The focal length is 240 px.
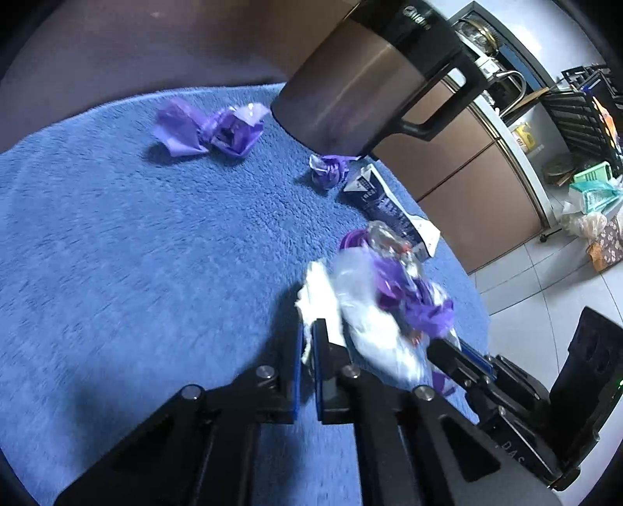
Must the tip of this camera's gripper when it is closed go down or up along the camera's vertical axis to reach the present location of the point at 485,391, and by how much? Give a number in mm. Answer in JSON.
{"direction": "down", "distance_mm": 38}

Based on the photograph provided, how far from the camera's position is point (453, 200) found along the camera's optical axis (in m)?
0.85

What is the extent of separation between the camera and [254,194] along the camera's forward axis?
185mm

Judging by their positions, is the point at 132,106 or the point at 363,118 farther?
the point at 363,118

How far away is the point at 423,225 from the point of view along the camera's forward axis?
25.2 centimetres

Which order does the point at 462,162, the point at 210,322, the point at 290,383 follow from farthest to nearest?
1. the point at 462,162
2. the point at 210,322
3. the point at 290,383

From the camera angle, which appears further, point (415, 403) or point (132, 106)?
point (132, 106)

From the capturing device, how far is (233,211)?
166 millimetres

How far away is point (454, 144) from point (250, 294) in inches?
38.18

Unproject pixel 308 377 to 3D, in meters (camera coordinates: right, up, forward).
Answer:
(0.000, -0.068, 0.130)

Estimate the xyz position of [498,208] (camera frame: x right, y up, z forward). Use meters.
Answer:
(0.793, 0.222, 0.749)

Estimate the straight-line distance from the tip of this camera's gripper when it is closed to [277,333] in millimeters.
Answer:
25

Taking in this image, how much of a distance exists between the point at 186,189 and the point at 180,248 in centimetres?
4.9

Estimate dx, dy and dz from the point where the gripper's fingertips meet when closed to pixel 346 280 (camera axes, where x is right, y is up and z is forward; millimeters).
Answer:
(23, 23, 13)

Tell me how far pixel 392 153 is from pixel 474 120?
39.5 centimetres

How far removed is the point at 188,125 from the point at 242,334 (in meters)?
0.15

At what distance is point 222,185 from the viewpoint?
0.17 metres

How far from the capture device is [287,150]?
24.1 centimetres

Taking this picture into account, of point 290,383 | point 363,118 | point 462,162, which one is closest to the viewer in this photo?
point 290,383

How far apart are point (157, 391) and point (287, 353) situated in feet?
0.24

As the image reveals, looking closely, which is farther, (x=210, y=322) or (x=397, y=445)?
(x=210, y=322)

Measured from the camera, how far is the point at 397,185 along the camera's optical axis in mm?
369

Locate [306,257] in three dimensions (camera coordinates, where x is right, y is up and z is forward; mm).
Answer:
(-2, 3, 184)

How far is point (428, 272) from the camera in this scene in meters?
0.29

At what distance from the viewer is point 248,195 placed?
0.18 meters

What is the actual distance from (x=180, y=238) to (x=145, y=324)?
2.30 inches

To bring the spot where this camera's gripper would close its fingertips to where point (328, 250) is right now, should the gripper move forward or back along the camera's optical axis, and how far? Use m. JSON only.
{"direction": "forward", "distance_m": 0.070}
